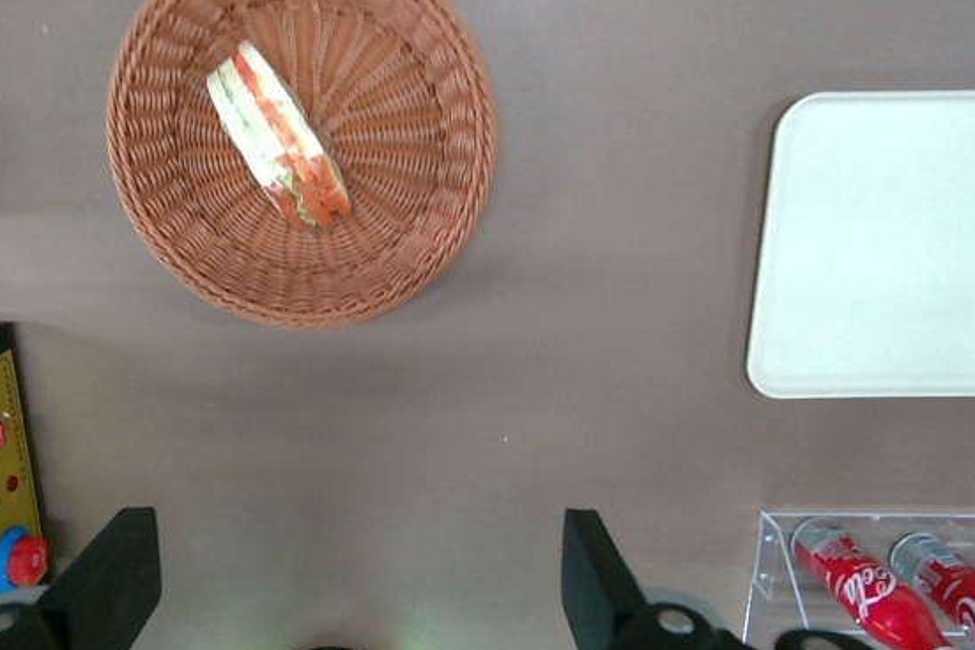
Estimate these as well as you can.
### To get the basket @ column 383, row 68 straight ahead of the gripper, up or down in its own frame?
up

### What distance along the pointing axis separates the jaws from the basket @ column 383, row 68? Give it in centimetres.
41.4 centimetres

